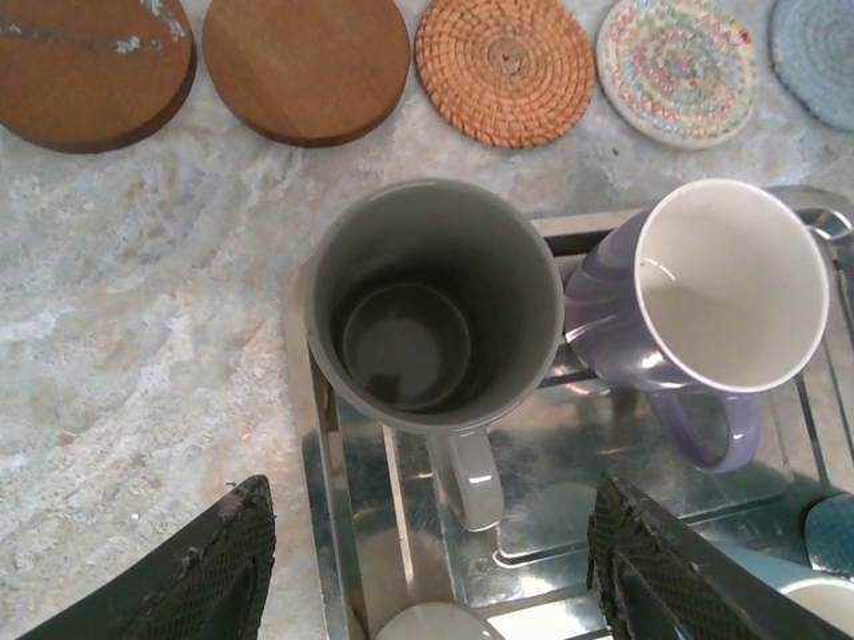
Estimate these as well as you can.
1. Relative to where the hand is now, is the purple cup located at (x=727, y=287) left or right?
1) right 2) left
1)
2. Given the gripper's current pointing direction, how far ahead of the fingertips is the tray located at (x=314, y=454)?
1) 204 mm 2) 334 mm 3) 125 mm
3)
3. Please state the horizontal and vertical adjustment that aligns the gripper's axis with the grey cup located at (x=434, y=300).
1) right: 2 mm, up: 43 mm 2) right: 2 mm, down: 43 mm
2)
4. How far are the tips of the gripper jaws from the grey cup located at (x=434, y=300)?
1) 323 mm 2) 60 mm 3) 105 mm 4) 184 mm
4)
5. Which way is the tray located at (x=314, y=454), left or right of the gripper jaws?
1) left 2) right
1)
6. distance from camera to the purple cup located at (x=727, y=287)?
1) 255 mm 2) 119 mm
1)
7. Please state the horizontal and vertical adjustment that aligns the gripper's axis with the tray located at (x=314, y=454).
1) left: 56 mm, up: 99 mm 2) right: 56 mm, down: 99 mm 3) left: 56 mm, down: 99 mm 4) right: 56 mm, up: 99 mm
3)
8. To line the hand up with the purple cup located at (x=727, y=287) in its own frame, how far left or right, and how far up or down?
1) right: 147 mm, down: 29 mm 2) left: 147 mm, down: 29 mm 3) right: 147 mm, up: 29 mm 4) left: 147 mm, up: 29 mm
1)
